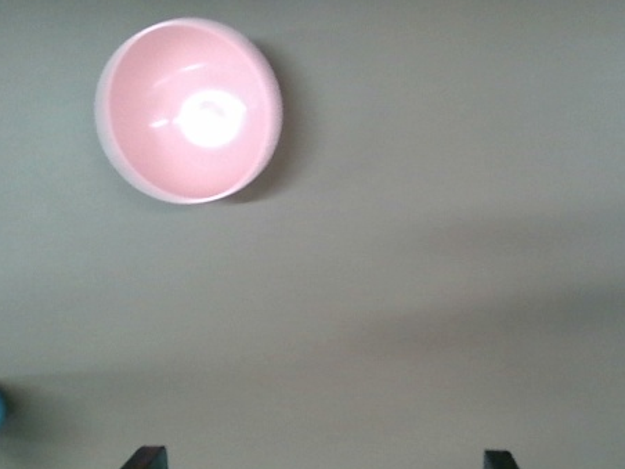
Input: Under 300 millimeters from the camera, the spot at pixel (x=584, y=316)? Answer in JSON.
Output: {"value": false}
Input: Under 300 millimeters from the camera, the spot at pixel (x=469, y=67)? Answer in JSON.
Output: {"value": false}
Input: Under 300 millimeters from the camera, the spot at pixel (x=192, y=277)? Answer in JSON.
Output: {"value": false}
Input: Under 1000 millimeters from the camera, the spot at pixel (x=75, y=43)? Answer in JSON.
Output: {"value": true}
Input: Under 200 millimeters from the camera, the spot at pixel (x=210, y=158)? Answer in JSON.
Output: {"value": false}
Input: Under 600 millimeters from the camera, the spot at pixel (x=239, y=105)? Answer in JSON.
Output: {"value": true}
